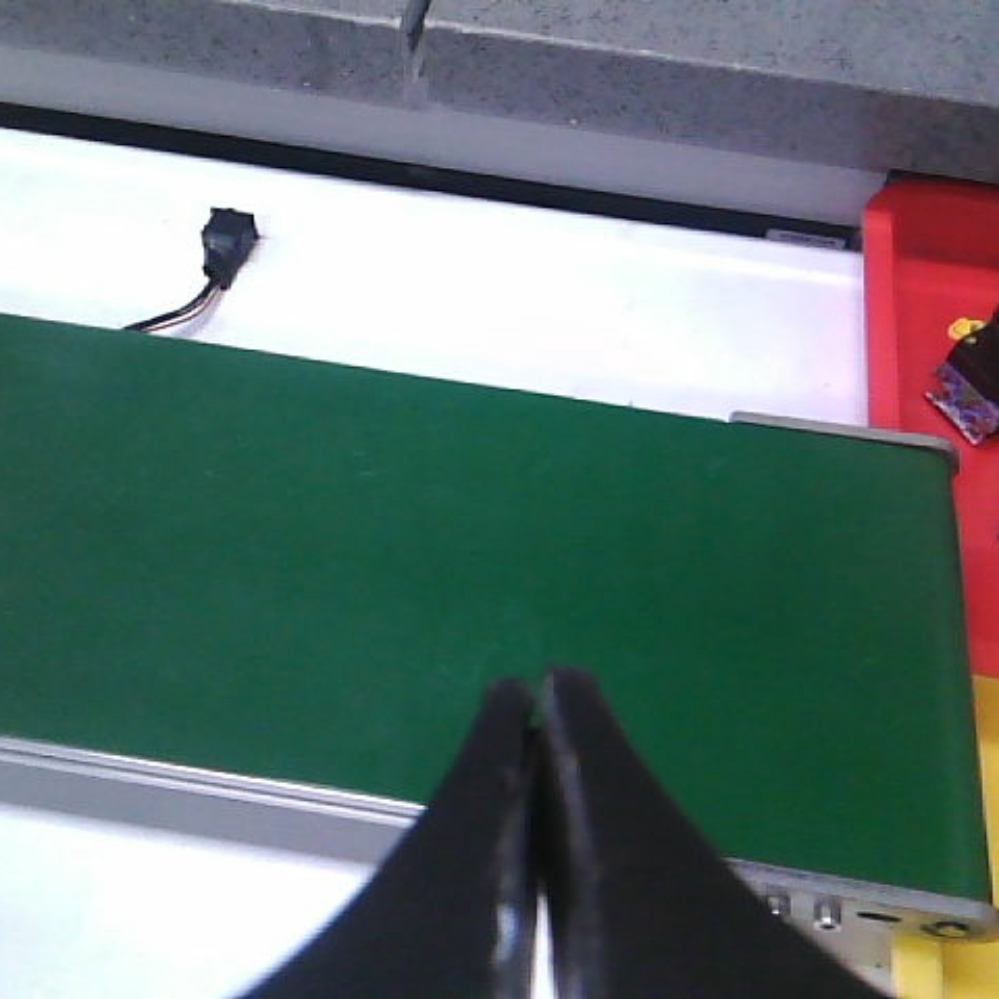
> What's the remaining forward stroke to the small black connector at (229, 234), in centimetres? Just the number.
39.2
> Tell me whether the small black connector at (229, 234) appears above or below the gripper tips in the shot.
above
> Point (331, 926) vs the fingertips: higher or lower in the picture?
lower
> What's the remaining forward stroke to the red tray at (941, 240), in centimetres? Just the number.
40.2
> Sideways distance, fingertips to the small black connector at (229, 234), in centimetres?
14.7 left
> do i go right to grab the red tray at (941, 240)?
yes
